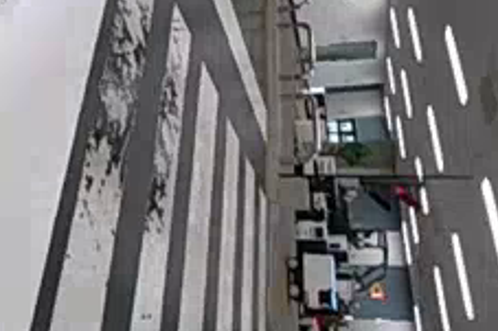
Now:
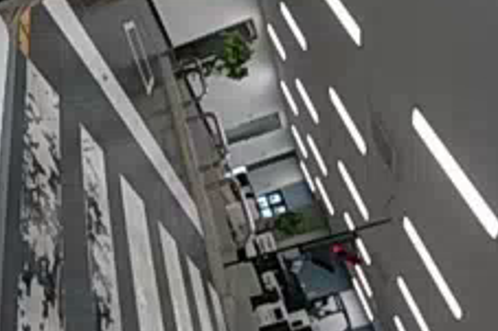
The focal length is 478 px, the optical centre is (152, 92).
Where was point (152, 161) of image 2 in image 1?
[236, 58]
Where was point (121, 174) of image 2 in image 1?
[204, 62]
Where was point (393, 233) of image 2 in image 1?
[466, 190]
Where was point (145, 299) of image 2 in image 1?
[200, 184]
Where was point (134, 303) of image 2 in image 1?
[189, 185]
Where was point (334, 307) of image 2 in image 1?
[375, 242]
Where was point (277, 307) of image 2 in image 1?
[319, 227]
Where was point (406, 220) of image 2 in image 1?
[487, 181]
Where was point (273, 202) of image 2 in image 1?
[343, 130]
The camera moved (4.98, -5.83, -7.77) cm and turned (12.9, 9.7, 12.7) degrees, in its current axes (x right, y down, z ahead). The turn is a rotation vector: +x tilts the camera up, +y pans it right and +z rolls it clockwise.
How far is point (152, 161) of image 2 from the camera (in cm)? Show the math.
Match in image 1: (236, 58)
Lens distortion: small
Corrected for the turn = (236, 58) rotated by (-12.9, -9.7, -12.7) degrees = (157, 157)
Shift in x = 157 − 152 = 5 px, too small to triangulate
Depth ≈ 546.7 cm
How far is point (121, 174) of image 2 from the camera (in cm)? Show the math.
Match in image 1: (204, 62)
Lens distortion: small
Corrected for the turn = (204, 62) rotated by (-12.9, -9.7, -12.7) degrees = (127, 168)
Shift in x = 127 − 121 = 6 px, too small to triangulate
Depth ≈ 409.0 cm
